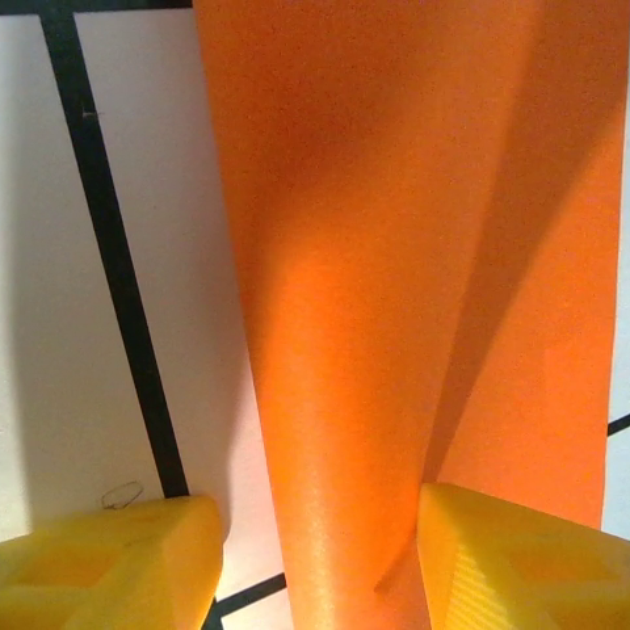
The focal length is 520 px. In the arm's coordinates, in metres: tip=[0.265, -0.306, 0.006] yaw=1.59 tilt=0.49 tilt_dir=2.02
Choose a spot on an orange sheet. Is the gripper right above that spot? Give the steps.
Orange sheet: at (421, 150)
Going straight down, the gripper lands at: (308, 507)
Error right in the image ≈ 0.019 m
Error up in the image ≈ 0.062 m
Image right, in the arm's axes = (cos(yaw), sin(yaw)) = (cos(1.59), sin(1.59)) = (-0.019, 1.000)
Image up, in the arm's axes = (-sin(yaw), cos(yaw)) = (-1.000, -0.019)
Move = error right · image right + error up · image up = 0.019 · (-0.019, 1.000) + 0.062 · (-1.000, -0.019) = (-0.062, 0.018) m
Goal = tip + move = (0.265, -0.306) + (-0.062, 0.018) = (0.203, -0.288) m
Length of the move = √((-0.062)² + 0.018²) = 0.065 m
Lined up (within 0.02 m)? 0.065 ≥ 0.02, so no
